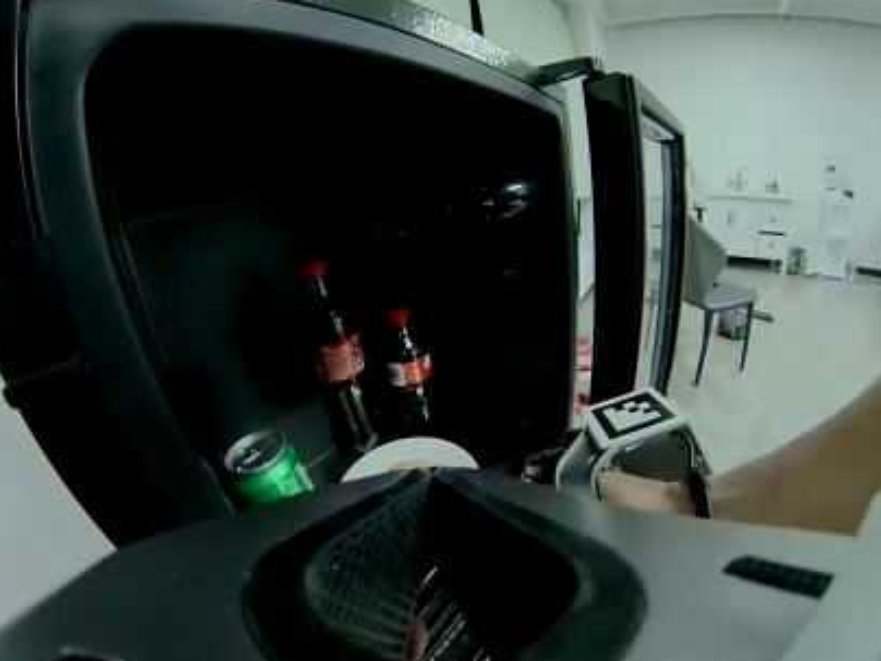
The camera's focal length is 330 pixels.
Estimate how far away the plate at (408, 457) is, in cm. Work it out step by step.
True size ≈ 13.3 cm
Edges: (356, 461), (465, 450)
Apparent size = sqrt((465 - 356)^2 + (461 - 450)^2) = 110 px
Distance from the camera = focal length * true size / apparent size = 330 * 13.3 / 110 = 39.9 cm
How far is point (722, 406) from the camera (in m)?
1.203
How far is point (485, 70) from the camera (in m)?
0.168
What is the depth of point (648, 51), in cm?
260.6
